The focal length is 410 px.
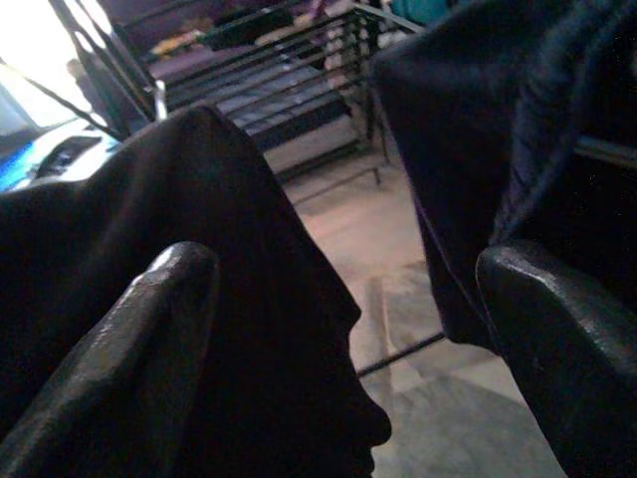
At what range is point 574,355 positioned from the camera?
0.066 m

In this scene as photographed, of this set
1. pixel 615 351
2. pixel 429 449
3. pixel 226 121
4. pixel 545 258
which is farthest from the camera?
pixel 429 449

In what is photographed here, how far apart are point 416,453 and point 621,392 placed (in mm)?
772

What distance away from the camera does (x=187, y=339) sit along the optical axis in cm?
7.9

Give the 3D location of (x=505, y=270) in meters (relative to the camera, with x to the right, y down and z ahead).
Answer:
(0.040, 0.007, 0.087)

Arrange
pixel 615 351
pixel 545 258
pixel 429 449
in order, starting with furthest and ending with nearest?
pixel 429 449
pixel 545 258
pixel 615 351

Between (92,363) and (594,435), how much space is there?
0.254 ft

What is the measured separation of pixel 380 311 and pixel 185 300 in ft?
2.811

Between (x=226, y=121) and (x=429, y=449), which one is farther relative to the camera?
(x=429, y=449)

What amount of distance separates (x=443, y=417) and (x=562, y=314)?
2.571ft

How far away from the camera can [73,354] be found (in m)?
0.061

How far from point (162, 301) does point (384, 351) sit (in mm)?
828

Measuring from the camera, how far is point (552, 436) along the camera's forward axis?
75 mm

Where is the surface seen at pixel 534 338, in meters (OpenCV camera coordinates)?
(0.041, 0.019, 0.078)

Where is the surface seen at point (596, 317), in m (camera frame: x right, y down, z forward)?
(0.043, 0.012, 0.064)

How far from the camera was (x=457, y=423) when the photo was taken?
2.448 feet

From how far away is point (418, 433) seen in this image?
74.8cm

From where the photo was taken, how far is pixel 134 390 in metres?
0.061

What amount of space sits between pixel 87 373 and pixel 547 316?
0.076 metres

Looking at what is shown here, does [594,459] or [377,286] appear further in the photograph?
[377,286]

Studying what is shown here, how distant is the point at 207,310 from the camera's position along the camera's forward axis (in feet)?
0.294

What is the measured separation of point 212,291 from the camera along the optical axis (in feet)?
0.308

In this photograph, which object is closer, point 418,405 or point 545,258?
point 545,258
